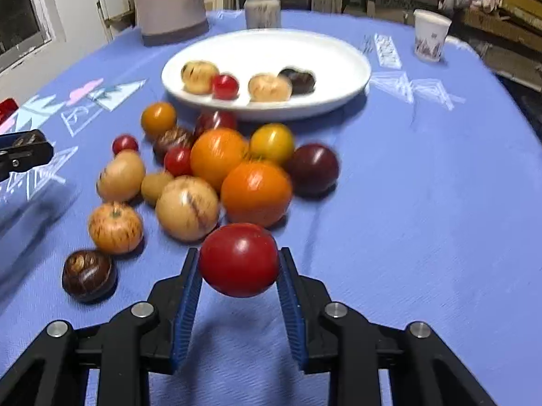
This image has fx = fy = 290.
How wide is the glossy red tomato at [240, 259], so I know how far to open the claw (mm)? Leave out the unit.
31
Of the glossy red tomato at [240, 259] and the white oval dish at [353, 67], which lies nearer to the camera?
glossy red tomato
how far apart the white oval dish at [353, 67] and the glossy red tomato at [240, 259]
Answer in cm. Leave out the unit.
32.2
